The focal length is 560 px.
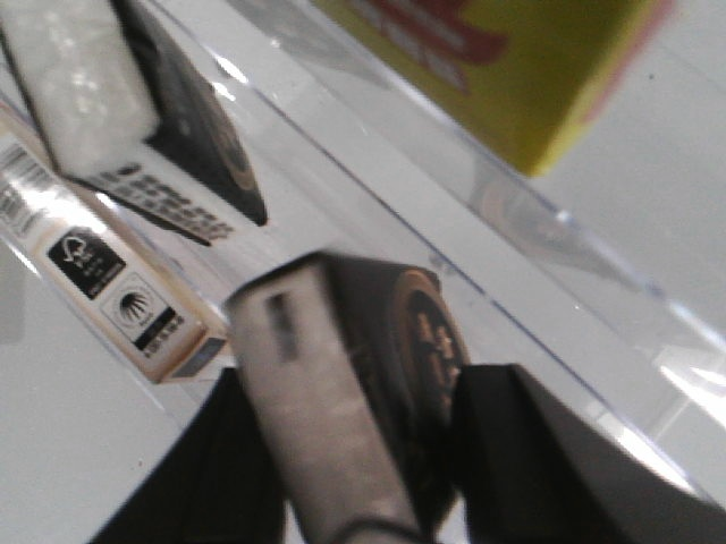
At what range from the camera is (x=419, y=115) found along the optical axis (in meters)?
0.26

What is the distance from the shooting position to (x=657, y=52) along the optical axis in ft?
0.86

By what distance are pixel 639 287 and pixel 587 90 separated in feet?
0.61

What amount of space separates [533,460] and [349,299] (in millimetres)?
37

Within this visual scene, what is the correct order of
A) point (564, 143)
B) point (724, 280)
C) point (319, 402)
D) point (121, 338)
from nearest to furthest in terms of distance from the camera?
point (319, 402) < point (564, 143) < point (121, 338) < point (724, 280)

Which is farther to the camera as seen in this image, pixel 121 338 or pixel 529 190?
pixel 529 190

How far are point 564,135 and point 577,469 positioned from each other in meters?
0.06

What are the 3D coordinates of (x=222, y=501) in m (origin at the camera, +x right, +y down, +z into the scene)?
(-0.019, 0.035, 0.080)

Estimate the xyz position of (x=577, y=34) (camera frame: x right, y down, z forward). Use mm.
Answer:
(30, -31, 78)

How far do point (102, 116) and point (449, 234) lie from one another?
17.1cm

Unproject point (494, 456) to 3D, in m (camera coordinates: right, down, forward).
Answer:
(0.021, 0.031, 0.087)

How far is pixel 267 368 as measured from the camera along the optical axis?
0.09 m

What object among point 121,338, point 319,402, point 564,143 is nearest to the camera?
point 319,402

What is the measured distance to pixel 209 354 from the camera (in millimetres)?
181

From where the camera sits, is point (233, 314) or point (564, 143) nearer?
point (233, 314)

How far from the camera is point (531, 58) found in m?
0.09

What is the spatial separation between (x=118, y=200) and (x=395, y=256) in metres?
0.14

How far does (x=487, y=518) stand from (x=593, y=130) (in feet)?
0.72

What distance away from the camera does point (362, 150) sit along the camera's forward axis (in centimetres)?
26.3

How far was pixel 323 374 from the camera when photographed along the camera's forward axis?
0.273 ft

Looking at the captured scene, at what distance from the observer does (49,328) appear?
0.850 ft

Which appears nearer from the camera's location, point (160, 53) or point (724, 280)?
point (160, 53)

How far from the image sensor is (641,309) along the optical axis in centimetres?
24.4
